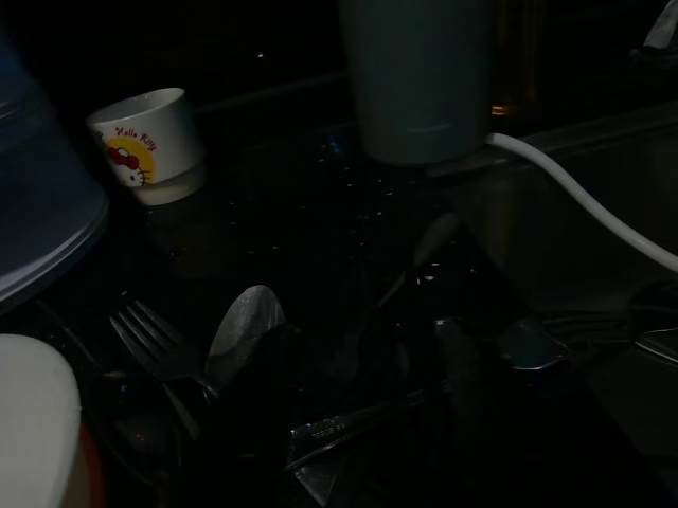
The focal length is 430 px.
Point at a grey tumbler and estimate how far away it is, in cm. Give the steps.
Pixel: (417, 74)
Opposite edges: (352, 82), (489, 82)
Size in pixels = 489 − 352 = 137 px
True size ≈ 10.8 cm
Depth = focal length × true size ÷ size in pixels = 430 × 10.8 ÷ 137 = 33.9 cm
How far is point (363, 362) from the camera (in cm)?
17.3
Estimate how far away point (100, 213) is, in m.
0.367
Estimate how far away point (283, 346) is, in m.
0.097
